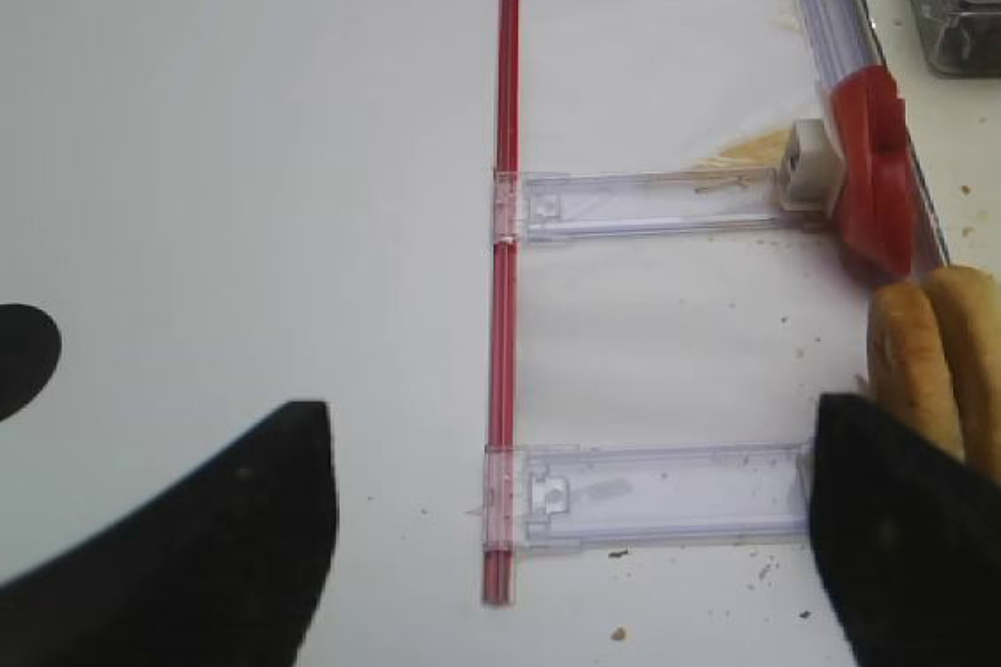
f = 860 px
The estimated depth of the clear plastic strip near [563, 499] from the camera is 13 in.
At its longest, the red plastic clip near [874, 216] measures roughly 3 in.
